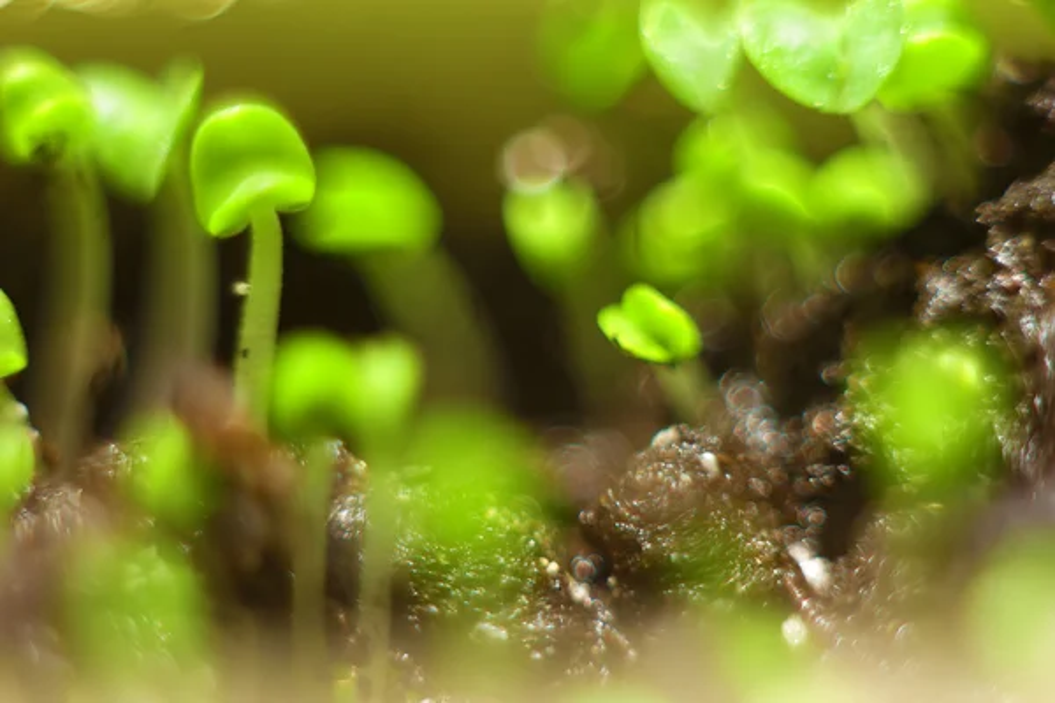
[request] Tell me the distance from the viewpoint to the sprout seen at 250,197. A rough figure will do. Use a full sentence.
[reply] The estimated depth of the sprout seen at 250,197 from the camera is 0.06 m.
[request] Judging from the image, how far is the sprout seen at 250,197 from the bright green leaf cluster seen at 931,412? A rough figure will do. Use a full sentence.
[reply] Measured point to point, the sprout seen at 250,197 and the bright green leaf cluster seen at 931,412 are 0.03 m apart.
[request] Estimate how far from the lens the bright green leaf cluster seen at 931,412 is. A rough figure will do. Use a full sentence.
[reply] The depth of the bright green leaf cluster seen at 931,412 is 0.06 m.
